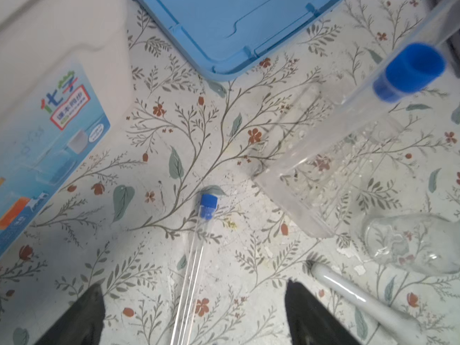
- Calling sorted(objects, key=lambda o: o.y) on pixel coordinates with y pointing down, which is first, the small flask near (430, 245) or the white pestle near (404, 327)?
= the small flask
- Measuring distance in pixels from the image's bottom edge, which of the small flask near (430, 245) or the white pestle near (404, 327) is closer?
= the white pestle
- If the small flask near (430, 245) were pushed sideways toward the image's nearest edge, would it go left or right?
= right
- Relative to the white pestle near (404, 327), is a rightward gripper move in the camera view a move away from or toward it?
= toward
